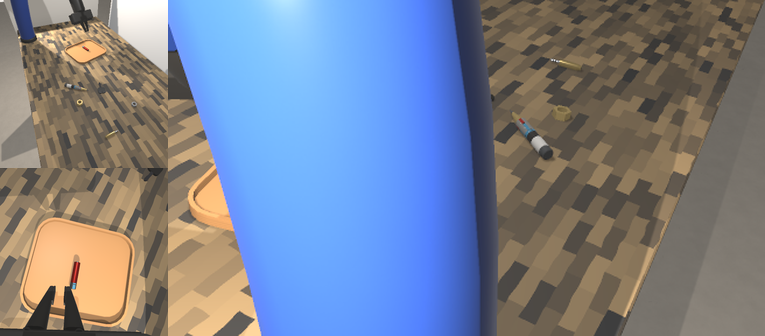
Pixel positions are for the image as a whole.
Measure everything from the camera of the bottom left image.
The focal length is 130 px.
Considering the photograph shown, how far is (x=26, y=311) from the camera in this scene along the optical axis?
20.0 centimetres

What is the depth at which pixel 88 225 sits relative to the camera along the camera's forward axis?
232 millimetres

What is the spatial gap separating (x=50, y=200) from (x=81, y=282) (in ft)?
0.522

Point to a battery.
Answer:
[75,275]

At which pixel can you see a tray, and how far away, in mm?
[95,274], 229 mm

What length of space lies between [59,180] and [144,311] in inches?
11.27

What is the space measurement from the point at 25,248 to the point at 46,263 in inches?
1.69

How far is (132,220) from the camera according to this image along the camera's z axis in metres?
0.264

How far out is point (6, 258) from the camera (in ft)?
0.671

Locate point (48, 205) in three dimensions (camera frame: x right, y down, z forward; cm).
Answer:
(-6.6, -8.4, 23.3)

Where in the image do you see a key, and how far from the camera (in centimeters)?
(154, 170), 28.8 centimeters

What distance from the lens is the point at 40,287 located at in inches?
8.13

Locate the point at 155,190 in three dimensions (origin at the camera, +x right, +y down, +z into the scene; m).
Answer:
(0.149, -0.129, 0.286)

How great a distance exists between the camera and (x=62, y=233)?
0.747ft

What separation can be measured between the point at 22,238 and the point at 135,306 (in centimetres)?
23.0

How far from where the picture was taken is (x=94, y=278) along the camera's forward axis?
22.7 cm

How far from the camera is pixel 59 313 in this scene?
20.7 centimetres
